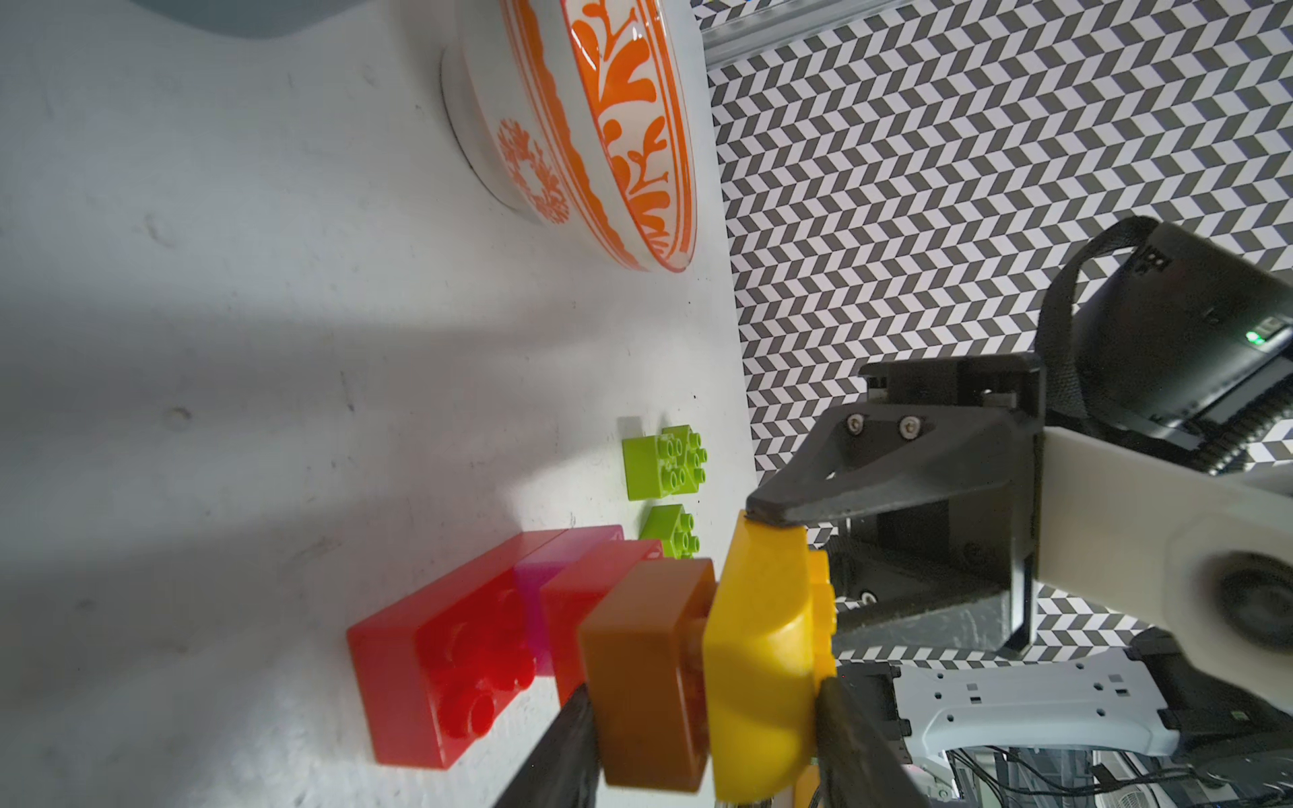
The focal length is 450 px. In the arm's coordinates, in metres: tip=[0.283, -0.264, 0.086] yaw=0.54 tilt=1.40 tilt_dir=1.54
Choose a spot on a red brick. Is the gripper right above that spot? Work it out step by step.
Red brick: at (434, 672)
Going straight down, the gripper lands at: (488, 692)
Error right in the image ≈ -0.014 m
Error up in the image ≈ 0.004 m
Image right, in the arm's axes = (cos(yaw), sin(yaw)) = (cos(0.54), sin(0.54)) = (0.858, 0.514)
Image up, in the arm's axes = (-sin(yaw), cos(yaw)) = (-0.514, 0.858)
Move = error right × image right + error up × image up = -0.014 × (0.858, 0.514) + 0.004 × (-0.514, 0.858) = (-0.014, -0.004) m
Target = tip + move = (0.283, -0.264) + (-0.014, -0.004) = (0.269, -0.268) m
Length of the move = √((-0.014)² + (-0.004)²) = 0.015 m
Lined up (within 0.02 m)? 0.015 < 0.02, so yes
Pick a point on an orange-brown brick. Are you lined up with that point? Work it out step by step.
Orange-brown brick: at (648, 685)
Going straight down, the gripper lands at: (488, 692)
Error right in the image ≈ -0.022 m, after correcting for the viewing angle (in raw pixels, the point is right of the landing spot)
Error up in the image ≈ 0.000 m
Image right, in the arm's axes = (cos(yaw), sin(yaw)) = (cos(0.54), sin(0.54)) = (0.858, 0.514)
Image up, in the arm's axes = (-sin(yaw), cos(yaw)) = (-0.514, 0.858)
Move = error right × image right + error up × image up = -0.022 × (0.858, 0.514) + 0.000 × (-0.514, 0.858) = (-0.019, -0.011) m
Target = tip + move = (0.283, -0.264) + (-0.019, -0.011) = (0.264, -0.275) m
Length of the move = √((-0.019)² + (-0.011)²) = 0.022 m
Lined up (within 0.02 m)? 0.022 ≥ 0.02, so no
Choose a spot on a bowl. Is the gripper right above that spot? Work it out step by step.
Bowl: at (489, 106)
Going straight down, the gripper lands at: (488, 692)
Error right in the image ≈ -0.055 m
Error up in the image ≈ 0.132 m
Image right, in the arm's axes = (cos(yaw), sin(yaw)) = (cos(0.54), sin(0.54)) = (0.858, 0.514)
Image up, in the arm's axes = (-sin(yaw), cos(yaw)) = (-0.514, 0.858)
Move = error right × image right + error up × image up = -0.055 × (0.858, 0.514) + 0.132 × (-0.514, 0.858) = (-0.115, 0.085) m
Target = tip + move = (0.283, -0.264) + (-0.115, 0.085) = (0.168, -0.179) m
Length of the move = √((-0.115)² + 0.085²) = 0.143 m
Lined up (within 0.02 m)? 0.143 ≥ 0.02, so no
